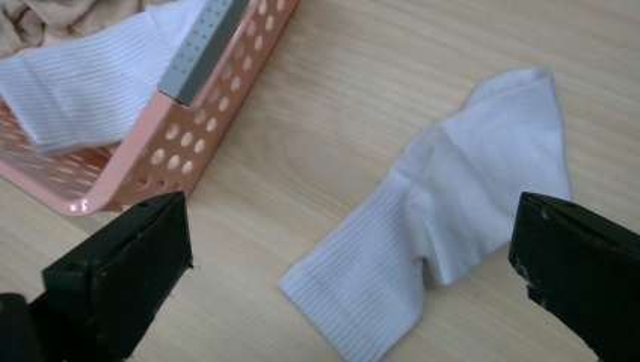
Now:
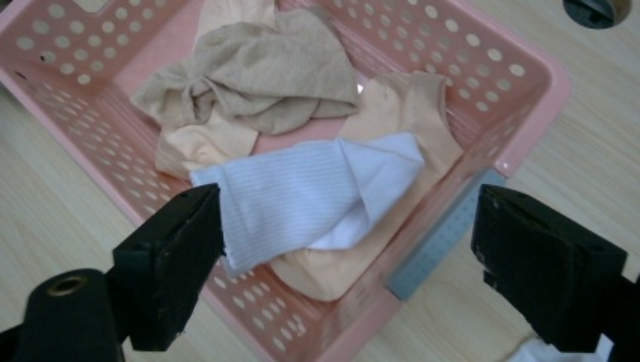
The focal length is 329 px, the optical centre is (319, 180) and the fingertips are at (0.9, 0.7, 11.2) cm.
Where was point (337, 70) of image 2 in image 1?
out of view
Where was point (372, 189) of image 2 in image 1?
[180, 38]
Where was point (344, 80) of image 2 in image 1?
out of view
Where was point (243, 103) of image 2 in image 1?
[63, 8]
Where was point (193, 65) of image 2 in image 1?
out of view
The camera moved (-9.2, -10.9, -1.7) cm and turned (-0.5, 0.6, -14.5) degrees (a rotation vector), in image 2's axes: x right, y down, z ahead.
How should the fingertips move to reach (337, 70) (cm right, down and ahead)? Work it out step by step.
In image 1: out of view, so can't triangulate
Estimated depth: about 24.7 cm
Right of the camera = (x - centre x) * depth / focal length = (337 - 319) * 24.7 / 329 = 1.4 cm
Down from the camera = (y - centre y) * depth / focal length = (70 - 180) * 24.7 / 329 = -8.3 cm
From the fingertips = (right, down, depth) - fingertips = (1.4, -8.3, 24.7) - (0.9, 0.7, 11.2) = (0.5, -9.0, 13.5) cm
Would closing now pinch that exact spot? no
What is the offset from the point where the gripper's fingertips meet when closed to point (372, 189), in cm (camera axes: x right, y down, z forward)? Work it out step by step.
In image 1: (180, 38)
Lens distortion: small
Without the rotation = (180, 38) rotated by (0.5, -0.6, 14.5) degrees = (216, 3)
Disparity in y = 3 - 189 = -186 px
Pixels from centre = 3 - 180 = -177 px
Depth = (focal length * move down - pixels from centre * move ahead) / disparity = (329 * (-10.9) - (-177) * (-1.7)) / (-186) = (-3586.1 - 300.9) / (-186) = -3887 / (-186) = 20.9 cm
Right of the camera = (x - centre x) * depth / focal length = (372 - 319) * 20.9 / 329 = 3.4 cm
Down from the camera = (y - centre y) * depth / focal length = (189 - 180) * 20.9 / 329 = 0.6 cm
From the fingertips = (right, down, depth) - fingertips = (3.4, 0.6, 20.9) - (0.9, 0.7, 11.2) = (2.5, -0.1, 9.7) cm
Would closing now pinch that exact spot? no
